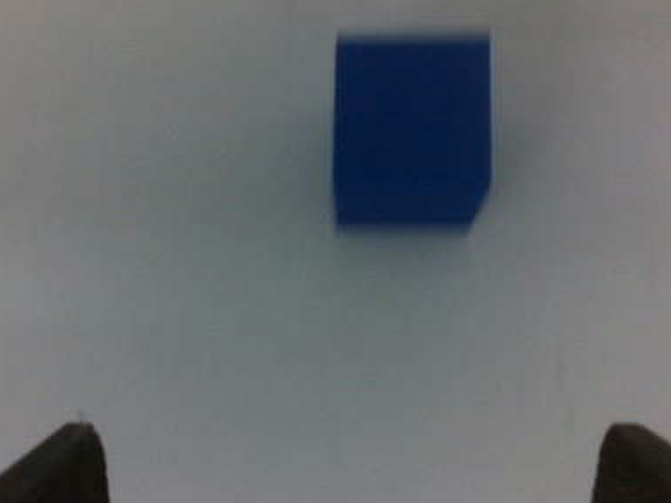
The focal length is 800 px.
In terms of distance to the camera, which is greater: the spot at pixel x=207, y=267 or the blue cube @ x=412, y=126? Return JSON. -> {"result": "spot at pixel x=207, y=267"}
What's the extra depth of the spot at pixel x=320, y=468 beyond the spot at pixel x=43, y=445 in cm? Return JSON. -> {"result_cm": 17.6}
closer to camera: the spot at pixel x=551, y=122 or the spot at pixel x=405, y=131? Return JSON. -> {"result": "spot at pixel x=405, y=131"}
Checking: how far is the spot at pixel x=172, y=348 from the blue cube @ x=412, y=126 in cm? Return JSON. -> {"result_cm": 11.9}
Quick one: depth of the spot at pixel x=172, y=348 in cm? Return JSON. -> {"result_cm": 29.2}
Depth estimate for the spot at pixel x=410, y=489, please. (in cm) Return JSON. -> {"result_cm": 27.9}
